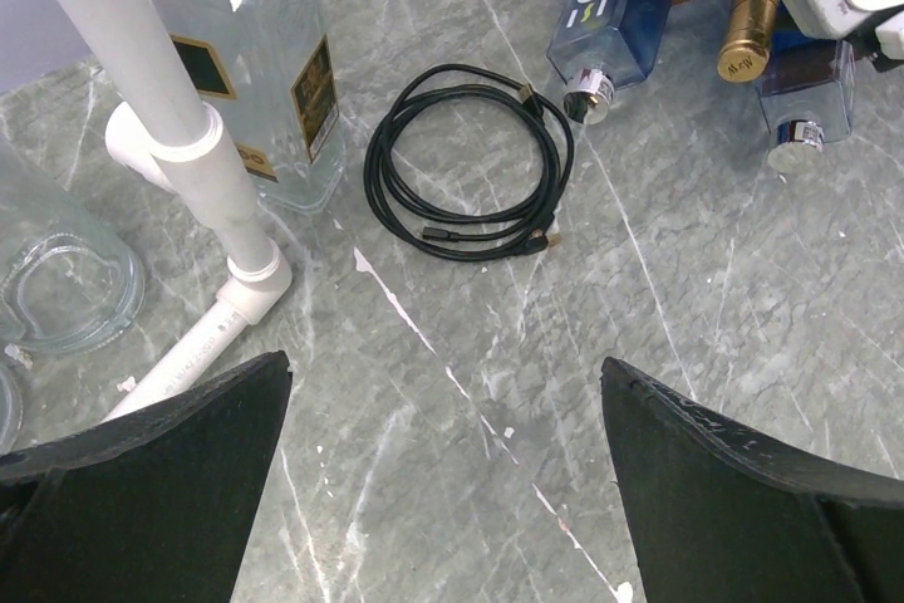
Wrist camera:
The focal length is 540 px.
### How far is the fingertip position from the silver cap at pixel 794,157 in m? Return JSON.
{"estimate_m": 0.361}

